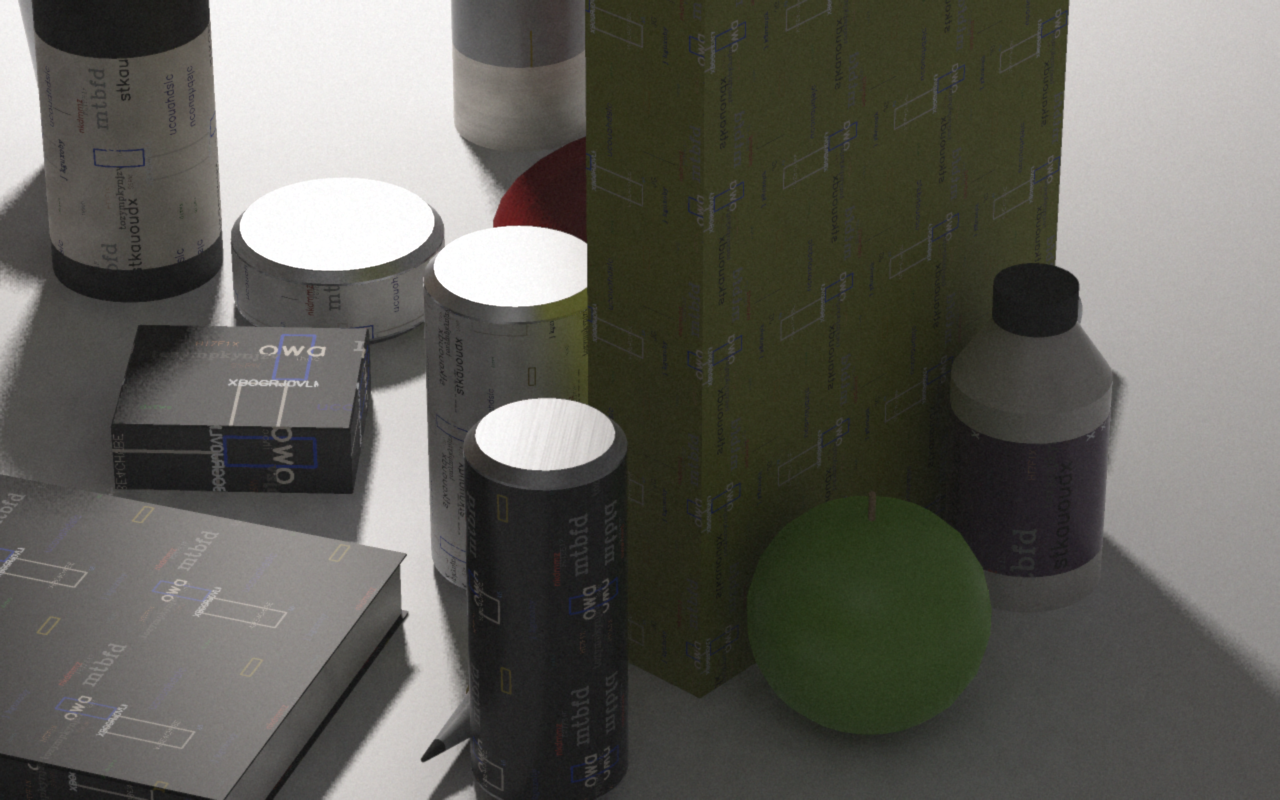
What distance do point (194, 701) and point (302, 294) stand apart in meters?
0.280

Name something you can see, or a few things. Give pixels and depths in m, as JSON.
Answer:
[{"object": "box", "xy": [242, 409], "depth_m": 1.646}, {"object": "can", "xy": [335, 257], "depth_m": 1.734}]

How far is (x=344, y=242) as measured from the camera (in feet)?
5.724

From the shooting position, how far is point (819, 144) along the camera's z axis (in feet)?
4.825

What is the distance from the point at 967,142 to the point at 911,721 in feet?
0.670

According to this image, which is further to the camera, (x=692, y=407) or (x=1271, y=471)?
(x=1271, y=471)

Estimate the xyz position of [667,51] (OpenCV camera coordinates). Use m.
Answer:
(0.009, -0.112, 1.417)

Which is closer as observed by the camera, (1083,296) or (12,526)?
(12,526)

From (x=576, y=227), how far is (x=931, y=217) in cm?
30.0

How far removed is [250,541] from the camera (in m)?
1.574

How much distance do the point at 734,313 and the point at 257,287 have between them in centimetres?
32.7

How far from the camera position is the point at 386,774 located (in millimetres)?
1495

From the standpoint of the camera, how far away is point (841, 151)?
1.482 m

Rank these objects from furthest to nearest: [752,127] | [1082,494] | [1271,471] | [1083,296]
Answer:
[1083,296] > [1271,471] > [1082,494] > [752,127]

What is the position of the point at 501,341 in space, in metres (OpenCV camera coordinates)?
(-0.048, -0.020, 1.526)

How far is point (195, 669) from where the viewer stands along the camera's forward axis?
1504mm

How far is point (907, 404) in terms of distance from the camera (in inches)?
61.69

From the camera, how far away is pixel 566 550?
55.88 inches
